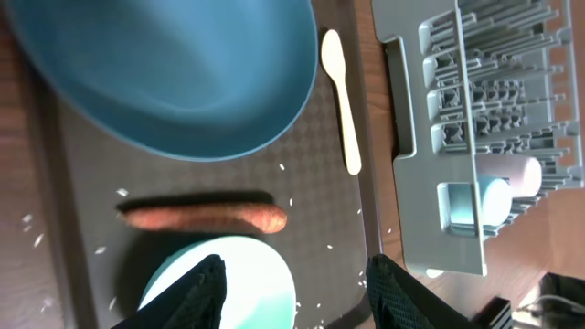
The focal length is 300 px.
The brown tray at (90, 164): nearer than 10 inches to the end effector's fingertips?
1) No
2) Yes
=> 2
Which direction and how far sideways to align the fingertips with the large dark blue bowl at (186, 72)?
1) 3.4 inches to the left
2) 3.4 inches to the right
=> 1
how far r the fingers from the carrot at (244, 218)
1) 13.0 inches
2) 2.9 inches
3) 1.4 inches
4) 6.1 inches
=> 4
